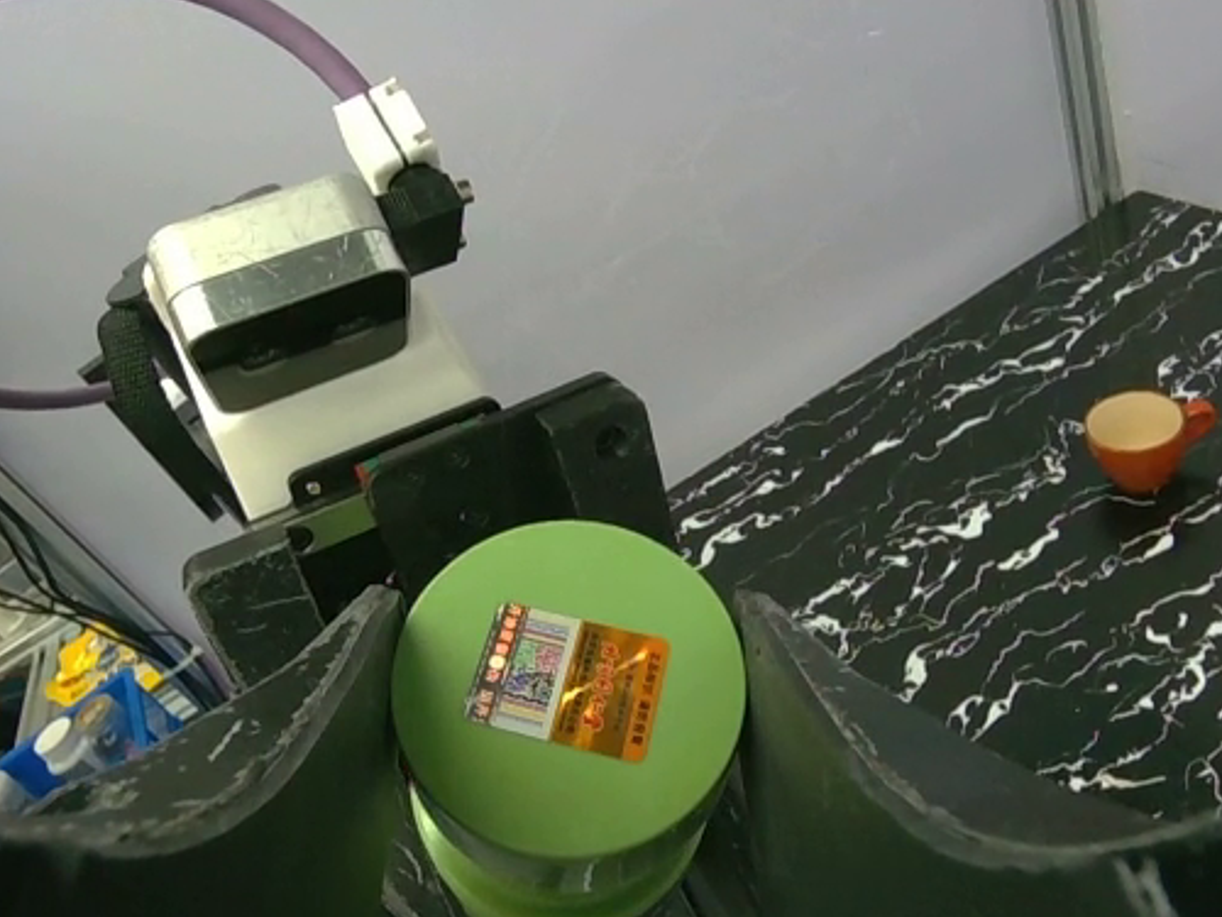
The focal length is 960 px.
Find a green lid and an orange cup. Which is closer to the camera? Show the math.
Green lid: at (529, 795), depth ~ 11.6 cm
Orange cup: at (1142, 431), depth ~ 63.1 cm
Compare the depths: 11.6 < 63.1
Closer to the camera: green lid
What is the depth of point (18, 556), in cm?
65.9
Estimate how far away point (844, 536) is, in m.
0.74
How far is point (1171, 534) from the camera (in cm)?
62.9
